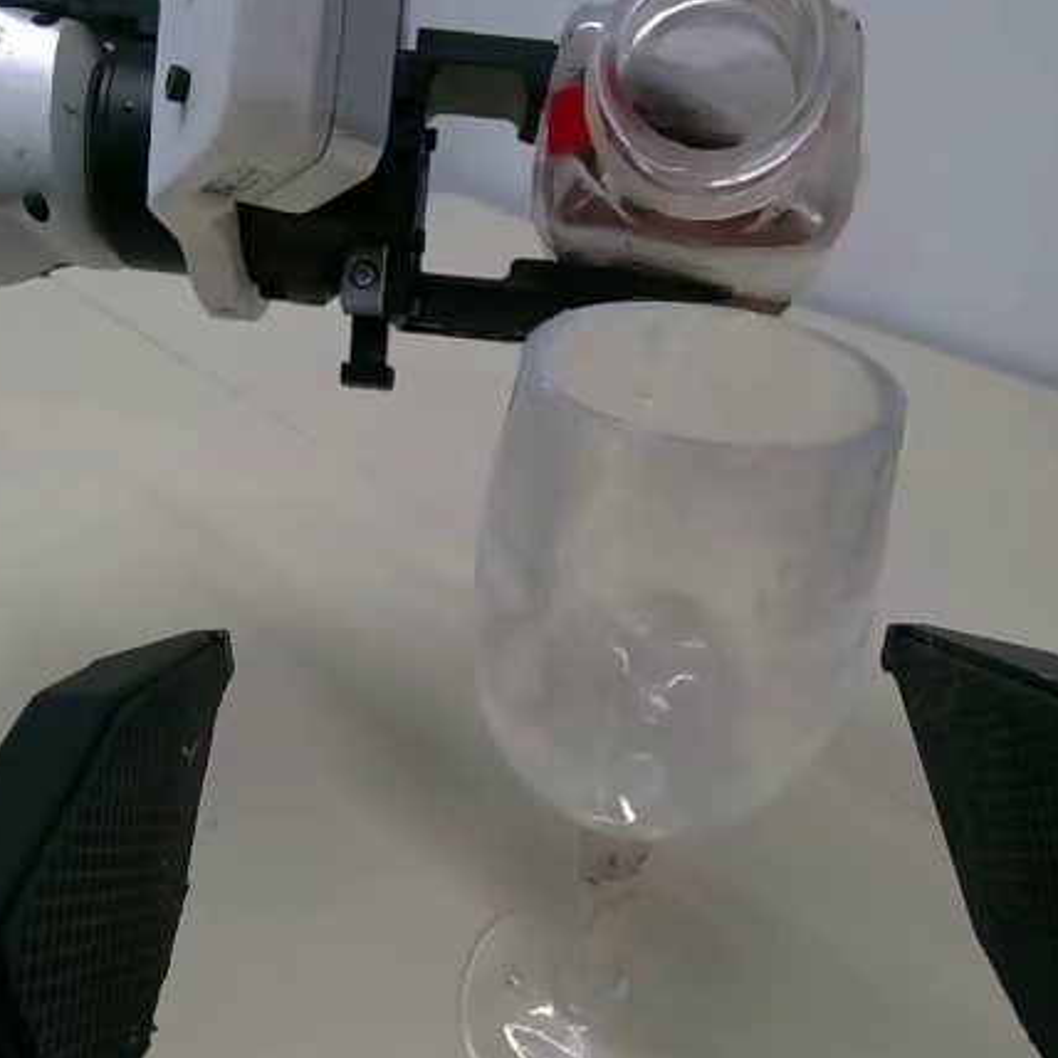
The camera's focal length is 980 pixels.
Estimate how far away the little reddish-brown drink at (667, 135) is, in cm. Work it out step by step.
Actual size ≈ 5.3 cm
Edge pixels: (540, 132), (859, 141)
Apparent size = √((859 − 540)² + (141 − 132)²) = 319 px
Distance from the camera = focal length × actual size / apparent size = 980 × 5.3 / 319 = 16.3 cm
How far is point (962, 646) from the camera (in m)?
0.091
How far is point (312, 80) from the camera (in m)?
0.136
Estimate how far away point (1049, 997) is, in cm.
7.6
